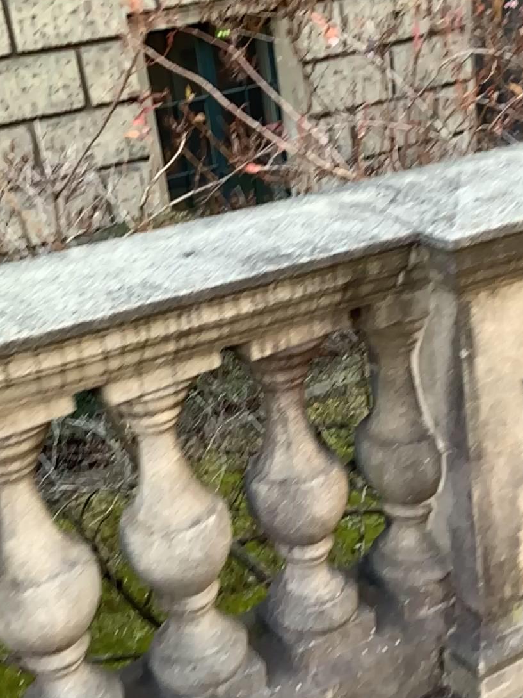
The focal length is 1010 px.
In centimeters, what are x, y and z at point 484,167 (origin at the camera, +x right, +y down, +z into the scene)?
(43, -35, 194)

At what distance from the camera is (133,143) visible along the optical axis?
7.41ft

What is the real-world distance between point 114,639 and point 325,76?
154cm

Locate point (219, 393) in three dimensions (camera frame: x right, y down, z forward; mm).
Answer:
(-106, 115, 2609)

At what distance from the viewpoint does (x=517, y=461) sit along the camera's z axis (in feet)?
6.53

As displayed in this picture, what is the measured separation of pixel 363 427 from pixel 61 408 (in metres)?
0.69

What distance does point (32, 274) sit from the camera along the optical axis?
1.63 m

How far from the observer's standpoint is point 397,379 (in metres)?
1.95

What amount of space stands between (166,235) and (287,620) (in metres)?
0.79

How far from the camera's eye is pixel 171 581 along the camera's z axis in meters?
1.80

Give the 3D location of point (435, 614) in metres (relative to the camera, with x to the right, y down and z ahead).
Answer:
(0.36, 0.55, 2.09)

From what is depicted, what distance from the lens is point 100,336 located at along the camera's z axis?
4.83 ft

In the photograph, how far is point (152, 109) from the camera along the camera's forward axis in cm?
236

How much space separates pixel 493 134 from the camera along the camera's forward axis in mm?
2268

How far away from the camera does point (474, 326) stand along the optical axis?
184 cm

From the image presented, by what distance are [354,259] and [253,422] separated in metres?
1.00
